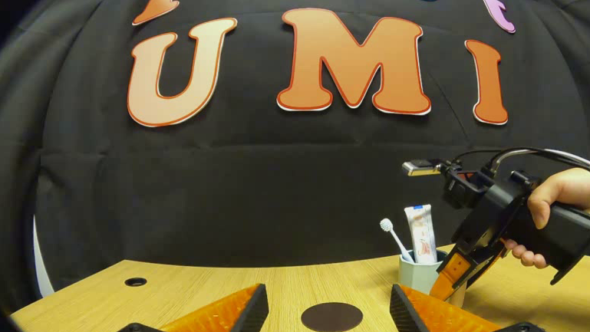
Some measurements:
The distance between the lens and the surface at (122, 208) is 535 millimeters.
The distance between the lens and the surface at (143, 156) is 534 millimeters.
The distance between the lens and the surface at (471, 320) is 70 millimeters.
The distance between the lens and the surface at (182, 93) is 527 millimeters.
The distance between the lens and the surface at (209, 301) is 355 millimeters.
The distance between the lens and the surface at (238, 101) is 529 millimeters.
